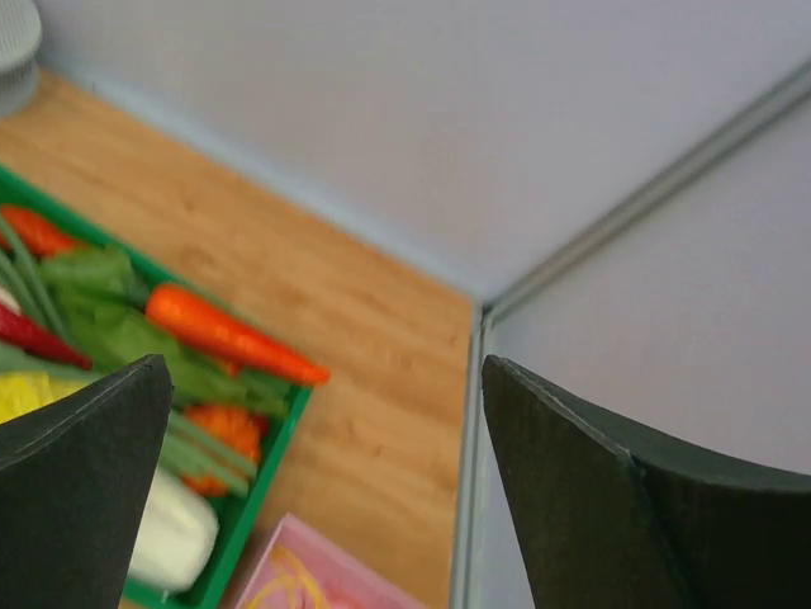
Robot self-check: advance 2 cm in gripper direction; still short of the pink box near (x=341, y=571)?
yes

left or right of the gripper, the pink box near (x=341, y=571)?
right

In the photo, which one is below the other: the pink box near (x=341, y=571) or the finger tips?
the pink box near (x=341, y=571)

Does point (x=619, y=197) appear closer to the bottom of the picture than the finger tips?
no

